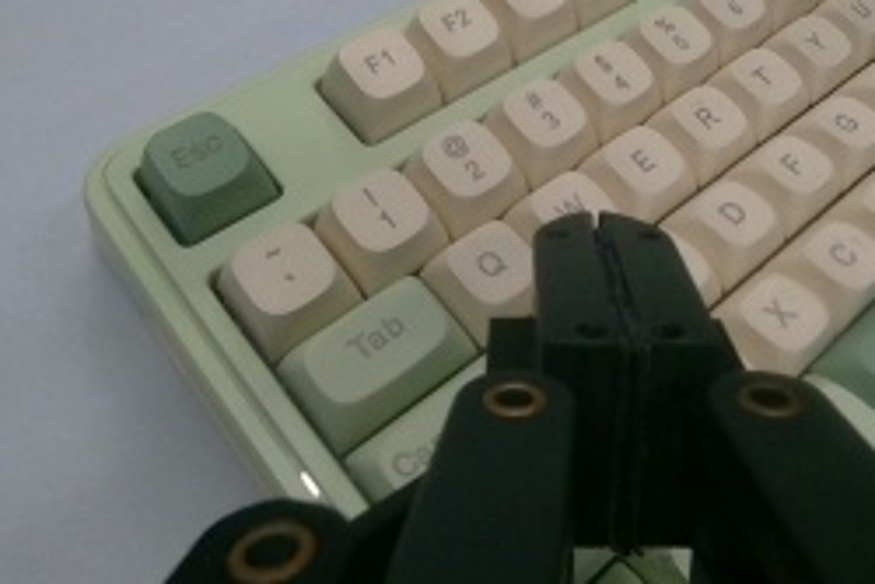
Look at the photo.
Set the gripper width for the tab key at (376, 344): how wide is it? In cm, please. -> 1.8 centimetres
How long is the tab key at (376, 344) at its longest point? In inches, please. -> 1.1 inches
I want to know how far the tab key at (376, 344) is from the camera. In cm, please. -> 11.9 centimetres
